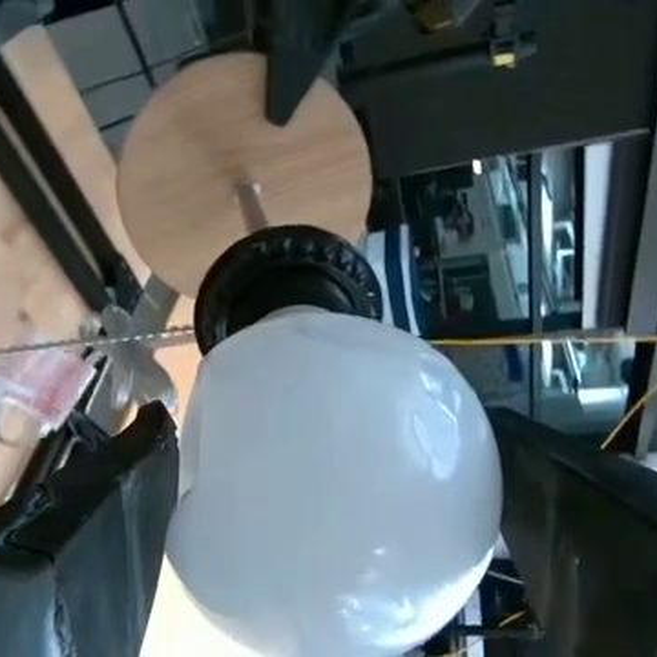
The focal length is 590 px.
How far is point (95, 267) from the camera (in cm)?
65.9
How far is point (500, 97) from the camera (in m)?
2.516
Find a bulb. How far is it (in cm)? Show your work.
Pixel: (331, 539)
Opposite edges: (183, 467), (498, 511)
Apparent span = sqrt((498 - 183)^2 + (511 - 467)^2) = 318 px
Physical span ≈ 5.3 cm
Distance from the camera = focal length * physical span / apparent span = 590 * 5.3 / 318 = 9.8 cm
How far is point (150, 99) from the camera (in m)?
0.298
